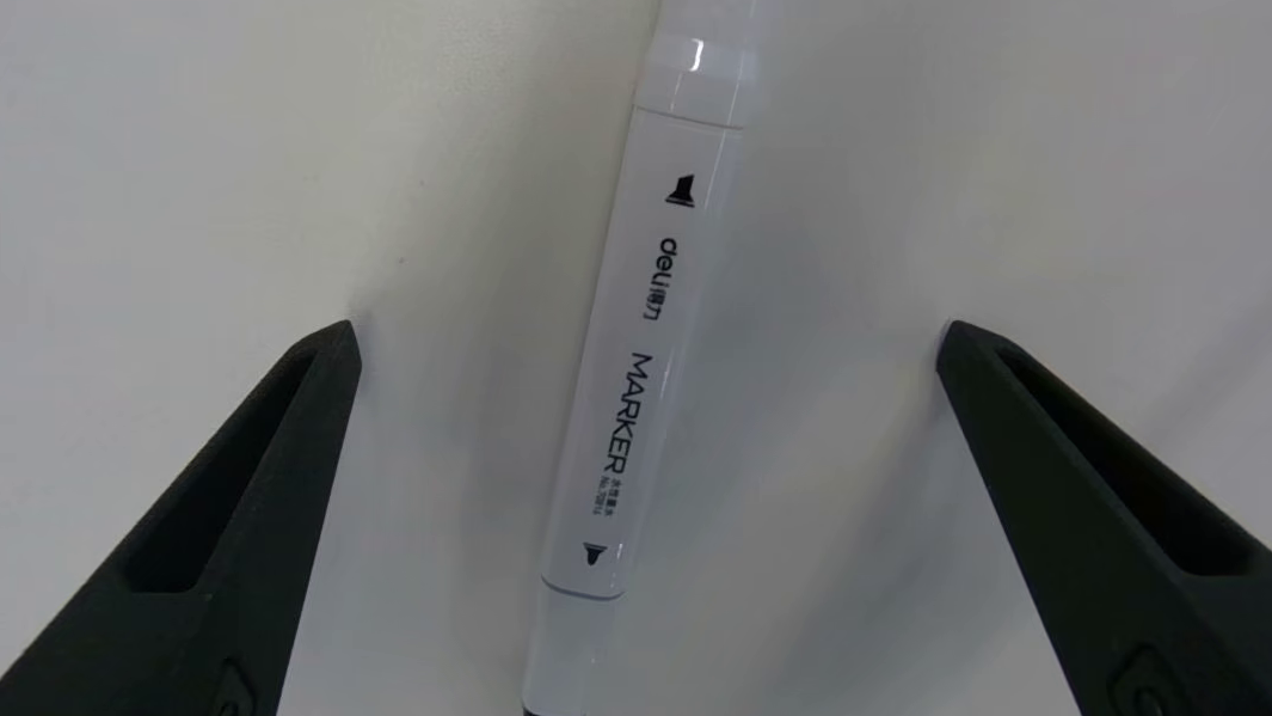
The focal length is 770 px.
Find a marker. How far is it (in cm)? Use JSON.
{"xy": [693, 101], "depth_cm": 10.2}
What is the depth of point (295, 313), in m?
0.130
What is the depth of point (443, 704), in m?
0.163
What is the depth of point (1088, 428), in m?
0.092
